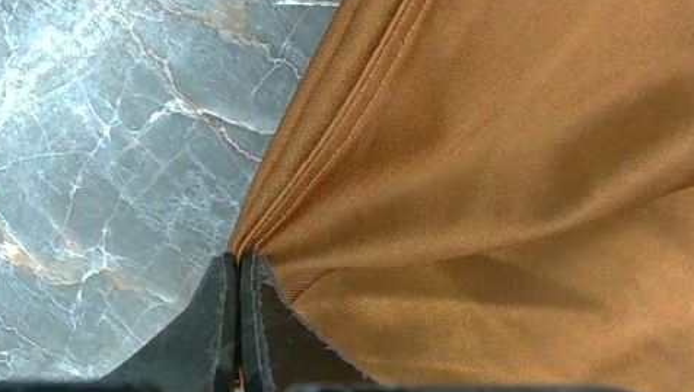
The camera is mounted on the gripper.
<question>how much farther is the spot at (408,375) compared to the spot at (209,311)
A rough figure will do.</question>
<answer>8cm</answer>
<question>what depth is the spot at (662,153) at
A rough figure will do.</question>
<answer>18cm</answer>
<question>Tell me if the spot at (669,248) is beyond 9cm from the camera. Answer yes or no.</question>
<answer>yes</answer>
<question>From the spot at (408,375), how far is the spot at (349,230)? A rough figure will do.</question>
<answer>5cm</answer>
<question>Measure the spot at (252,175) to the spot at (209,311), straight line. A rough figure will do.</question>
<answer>8cm</answer>
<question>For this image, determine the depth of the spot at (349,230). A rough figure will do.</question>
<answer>18cm</answer>
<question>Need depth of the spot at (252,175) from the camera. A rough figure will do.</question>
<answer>17cm</answer>
